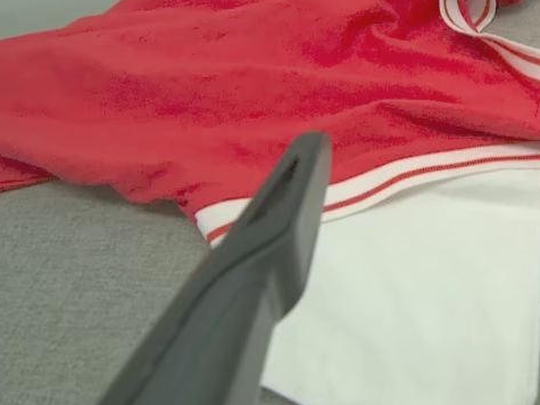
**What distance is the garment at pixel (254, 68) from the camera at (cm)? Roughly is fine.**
30

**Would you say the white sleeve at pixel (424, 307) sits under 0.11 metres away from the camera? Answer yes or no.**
No.

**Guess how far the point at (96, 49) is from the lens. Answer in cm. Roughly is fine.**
33

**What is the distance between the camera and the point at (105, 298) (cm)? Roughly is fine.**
25

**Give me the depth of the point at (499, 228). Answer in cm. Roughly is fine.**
21

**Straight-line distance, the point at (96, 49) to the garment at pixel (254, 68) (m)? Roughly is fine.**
0.09

